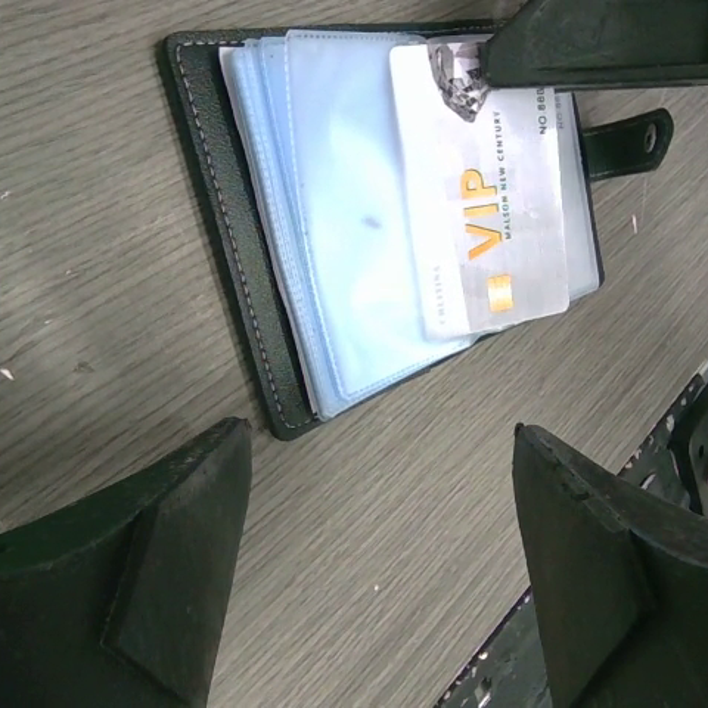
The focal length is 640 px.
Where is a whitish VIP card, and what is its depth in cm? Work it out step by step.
Position in the image: (475, 132)
Endpoints: (469, 43), (502, 328)
Span in the image = √((502 − 469)² + (328 − 43)²) = 287 px
Actual span ≈ 8.9 cm
Distance = focal length × actual span ÷ span in the image = 640 × 8.9 ÷ 287 = 19.8 cm
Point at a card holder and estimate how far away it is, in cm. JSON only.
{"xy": [623, 146], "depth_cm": 24.8}
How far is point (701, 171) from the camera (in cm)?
32.1
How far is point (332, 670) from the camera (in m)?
0.194
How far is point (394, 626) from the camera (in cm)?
20.9
